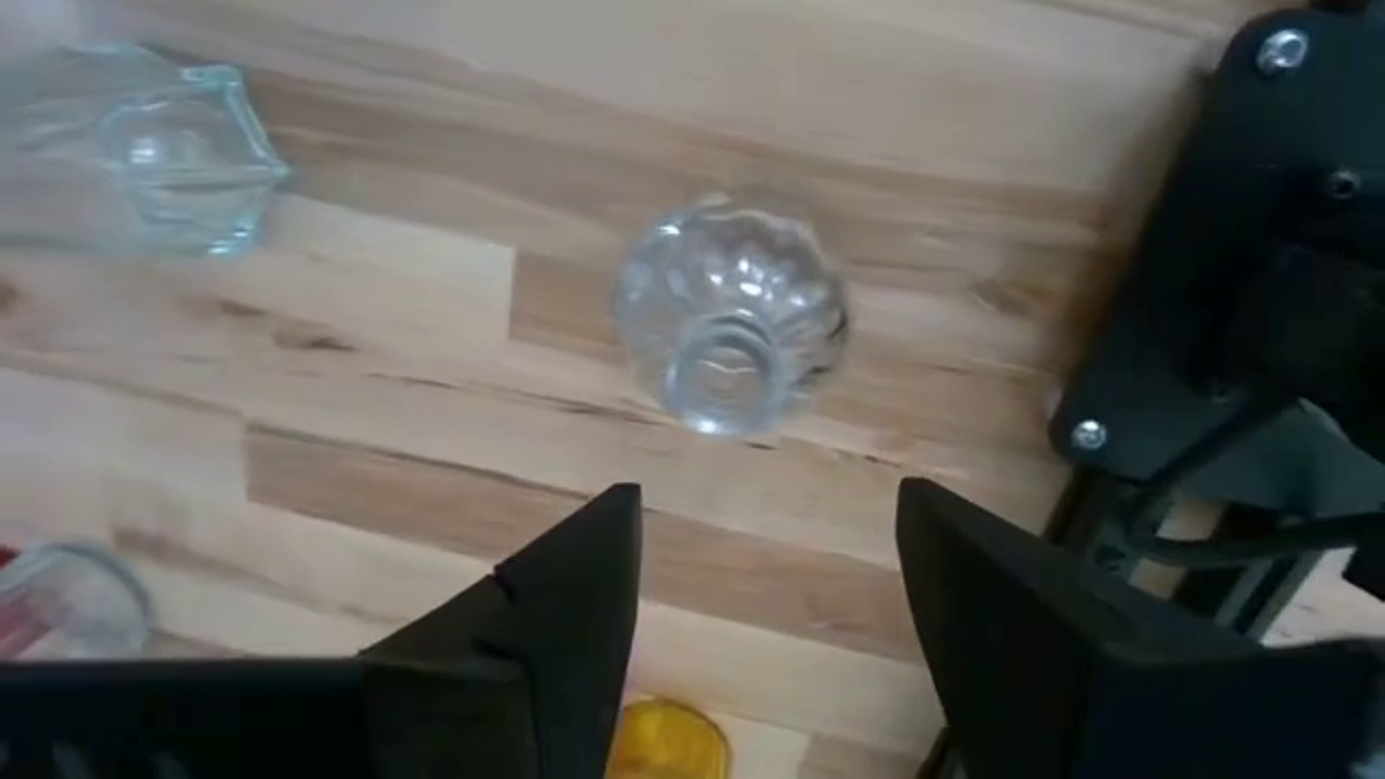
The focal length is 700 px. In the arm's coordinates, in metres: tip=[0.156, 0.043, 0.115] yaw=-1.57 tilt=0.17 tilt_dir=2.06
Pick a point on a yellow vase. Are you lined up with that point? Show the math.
Yellow vase: pixel (671, 743)
Where the gripper would land: (803, 277)
Offset right in the picture ~ -0.045 m
Offset up in the picture ~ -0.208 m
Picture right, in the arm's axes = (cos(yaw), sin(yaw)) = (cos(-1.57), sin(-1.57)) = (0.001, -1.000)
Picture up, in the arm's axes = (-sin(yaw), cos(yaw)) = (1.000, 0.001)
Move = offset right * picture right + offset up * picture up = -0.045 * (0.001, -1.000) + (-0.208) * (1.000, 0.001) = (-0.208, 0.045) m
New position = tip + move = (0.156, 0.043) + (-0.208, 0.045) = (-0.052, 0.088) m
Distance to move = sqrt((-0.208)**2 + 0.045**2) = 0.213 m
Lined up (within 0.02 m)? 0.213 >= 0.02, so no
